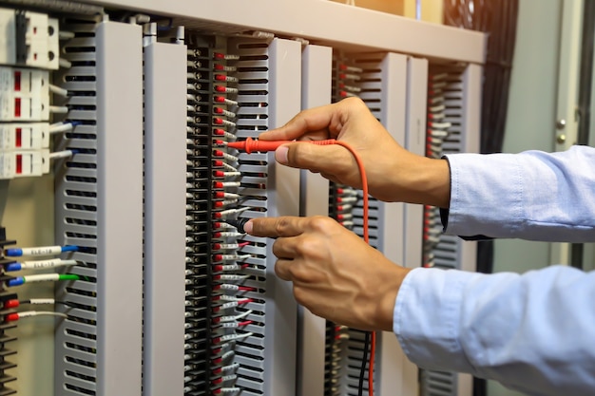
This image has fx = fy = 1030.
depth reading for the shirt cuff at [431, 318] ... 97.8 centimetres
